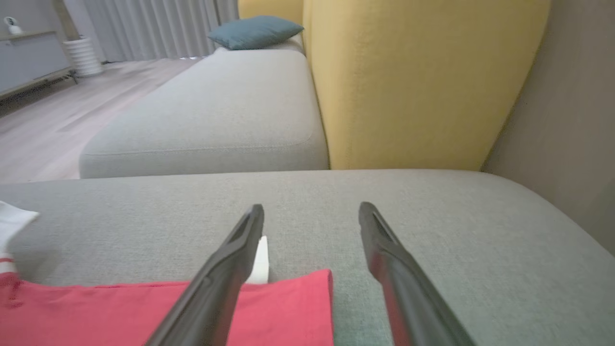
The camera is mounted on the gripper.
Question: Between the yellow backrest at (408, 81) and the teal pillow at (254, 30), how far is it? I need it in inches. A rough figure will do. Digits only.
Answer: 52

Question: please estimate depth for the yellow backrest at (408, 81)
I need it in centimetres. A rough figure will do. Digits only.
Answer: 36

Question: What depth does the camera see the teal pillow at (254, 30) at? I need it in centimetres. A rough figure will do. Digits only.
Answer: 134

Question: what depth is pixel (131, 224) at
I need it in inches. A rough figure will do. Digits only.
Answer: 10

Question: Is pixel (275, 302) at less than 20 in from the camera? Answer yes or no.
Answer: Yes.

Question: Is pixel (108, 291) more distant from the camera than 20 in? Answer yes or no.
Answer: No.

